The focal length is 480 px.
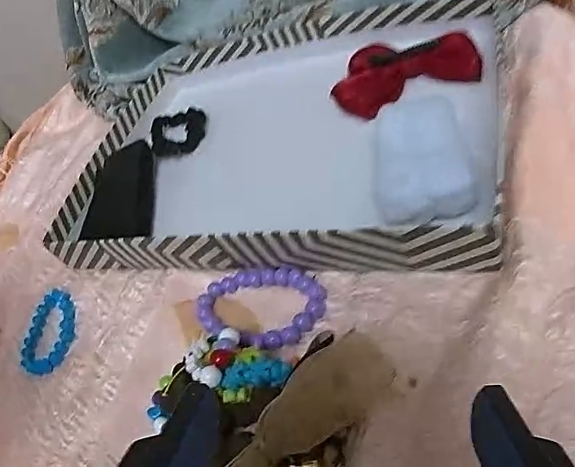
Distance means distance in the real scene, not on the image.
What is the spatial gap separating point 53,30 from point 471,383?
744 mm

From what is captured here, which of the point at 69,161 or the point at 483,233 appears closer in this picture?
the point at 483,233

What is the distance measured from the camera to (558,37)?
0.939ft

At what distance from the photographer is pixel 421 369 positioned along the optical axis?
0.643 ft

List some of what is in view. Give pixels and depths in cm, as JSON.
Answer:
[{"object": "tan ribbon bow", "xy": [308, 421], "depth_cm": 16.8}]

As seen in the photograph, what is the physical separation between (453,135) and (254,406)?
0.536 ft

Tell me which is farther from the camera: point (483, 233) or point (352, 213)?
point (352, 213)

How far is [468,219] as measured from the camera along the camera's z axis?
0.22m

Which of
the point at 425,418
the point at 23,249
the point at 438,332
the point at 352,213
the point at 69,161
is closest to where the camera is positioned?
the point at 425,418

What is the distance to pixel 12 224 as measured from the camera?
1.643ft

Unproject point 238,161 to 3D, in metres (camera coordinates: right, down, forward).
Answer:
(-0.037, -0.054, 0.357)

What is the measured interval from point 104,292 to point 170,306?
7.1 centimetres

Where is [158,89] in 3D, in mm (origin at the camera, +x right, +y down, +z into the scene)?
(-133, -147, 466)

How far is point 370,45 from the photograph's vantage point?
1.173 feet

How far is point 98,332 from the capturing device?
0.31 metres

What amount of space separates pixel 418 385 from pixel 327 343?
4.3cm

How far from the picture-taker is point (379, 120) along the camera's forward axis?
26.6 centimetres

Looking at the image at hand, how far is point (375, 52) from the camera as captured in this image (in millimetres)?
347
